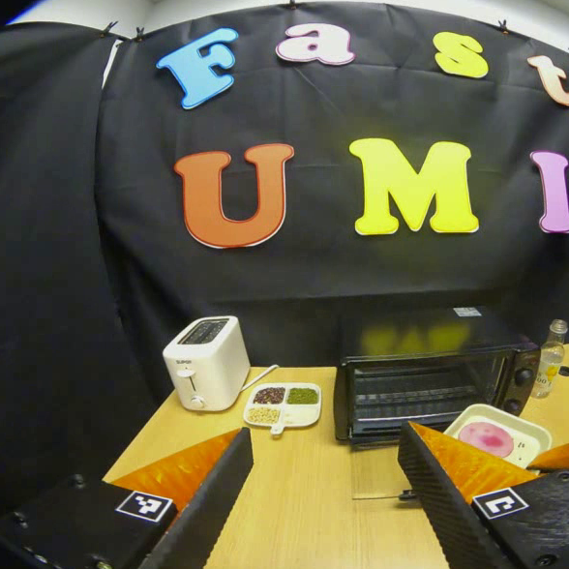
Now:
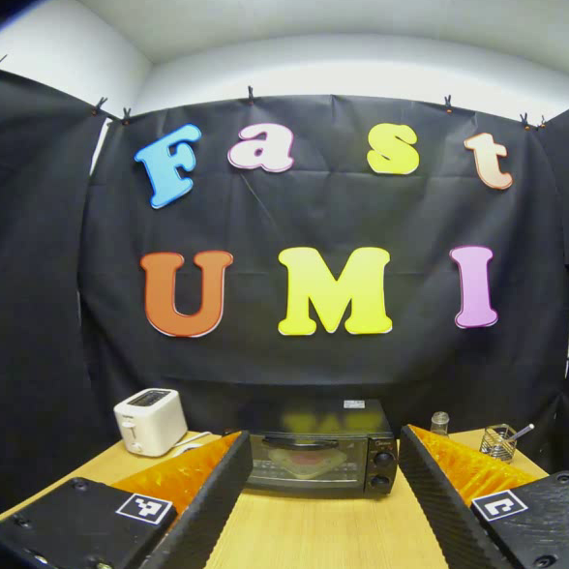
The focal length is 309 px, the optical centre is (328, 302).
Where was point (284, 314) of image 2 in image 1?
[361, 211]
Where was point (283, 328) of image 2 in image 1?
[360, 227]
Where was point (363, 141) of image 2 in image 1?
[428, 44]
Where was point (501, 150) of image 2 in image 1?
[561, 73]
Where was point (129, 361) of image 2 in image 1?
[168, 289]
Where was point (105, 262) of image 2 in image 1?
[130, 174]
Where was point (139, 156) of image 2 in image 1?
[163, 62]
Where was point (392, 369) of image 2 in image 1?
[480, 273]
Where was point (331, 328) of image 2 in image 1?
[415, 226]
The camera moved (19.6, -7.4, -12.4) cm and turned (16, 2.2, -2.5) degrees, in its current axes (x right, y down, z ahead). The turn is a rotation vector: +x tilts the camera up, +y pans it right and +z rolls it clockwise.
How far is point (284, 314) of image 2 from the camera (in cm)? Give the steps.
Same point in image 1: (361, 211)
Lens distortion: too large to triangulate
Depth by eye: about 93.7 cm
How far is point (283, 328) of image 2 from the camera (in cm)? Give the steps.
Same point in image 1: (360, 227)
Lens distortion: too large to triangulate
Depth by eye: about 93.0 cm
